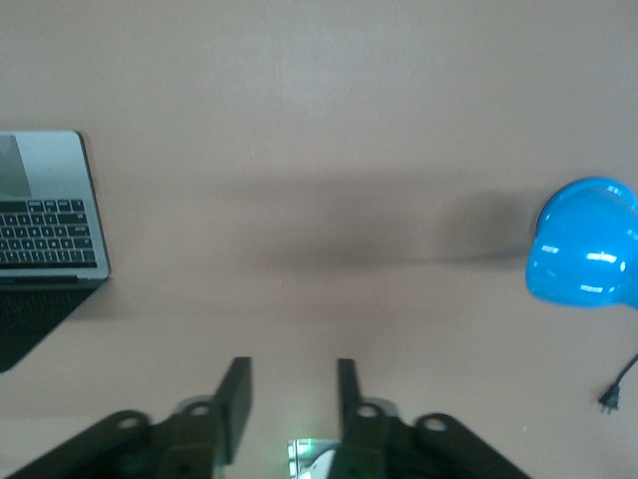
What is the distance between the camera and the point at column 489, row 28? Use millimetres.
=> 472 millimeters
1000 millimeters — is the point at column 516, row 335 closer than that to the camera? True or false?
=> true
Where along the depth axis is the point at column 15, row 276, counting from the camera? Use millimetres.
=> 572 millimeters
What distance separates the point at column 210, row 224 from the camera? Use millimetres.
=> 551 millimeters
Which is more close to camera, the point at column 382, row 429 or the point at column 403, row 347?
=> the point at column 382, row 429
Camera distance of the point at column 504, row 401? Use millimetres.
=> 651 millimeters
